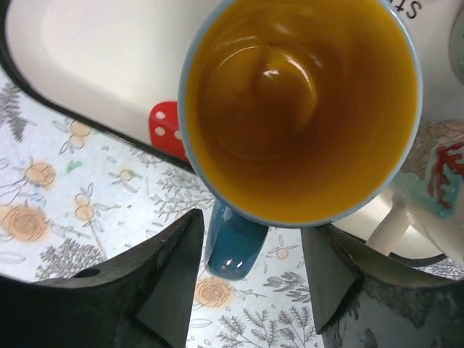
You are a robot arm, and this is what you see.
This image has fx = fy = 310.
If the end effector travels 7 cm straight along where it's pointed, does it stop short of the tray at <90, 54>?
Yes.
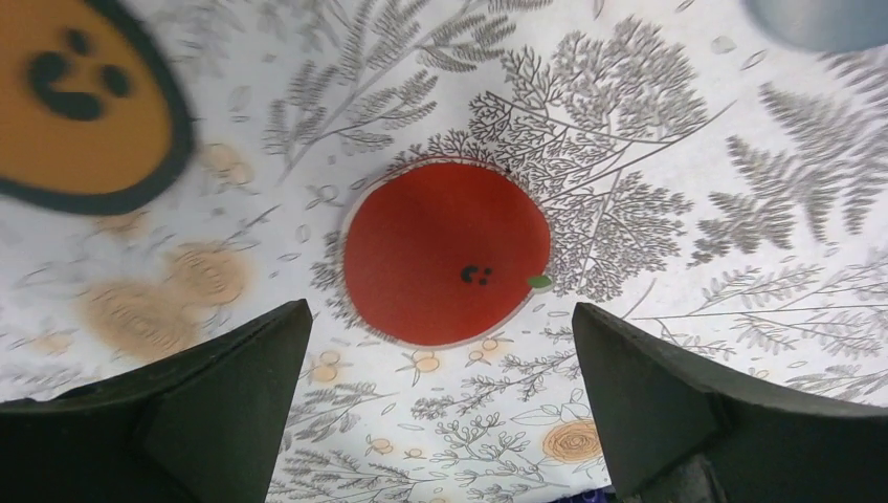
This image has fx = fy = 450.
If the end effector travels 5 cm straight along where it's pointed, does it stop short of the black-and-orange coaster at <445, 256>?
No.
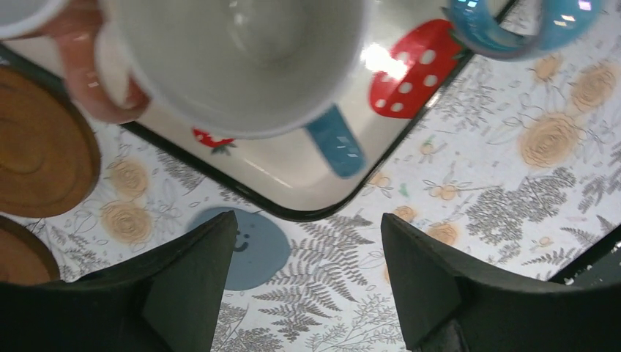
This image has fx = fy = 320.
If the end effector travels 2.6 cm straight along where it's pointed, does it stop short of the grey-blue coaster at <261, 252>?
Yes.
